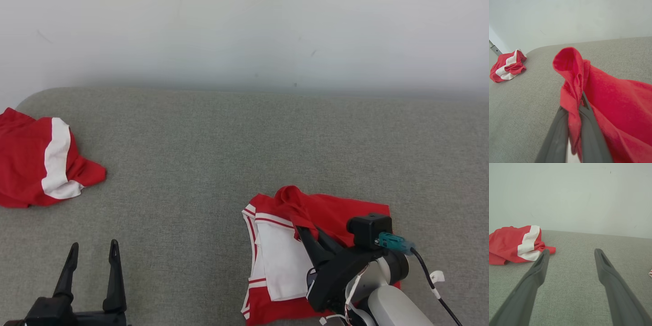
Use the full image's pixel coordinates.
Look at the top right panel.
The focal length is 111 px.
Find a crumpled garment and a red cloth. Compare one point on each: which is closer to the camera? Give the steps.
Crumpled garment: at (506, 67), depth ≈ 38.2 cm
Red cloth: at (637, 113), depth ≈ 13.8 cm
Depths: 13.8 < 38.2
Closer: red cloth
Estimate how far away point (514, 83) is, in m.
0.36
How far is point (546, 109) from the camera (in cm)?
23.2
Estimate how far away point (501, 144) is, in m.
0.23
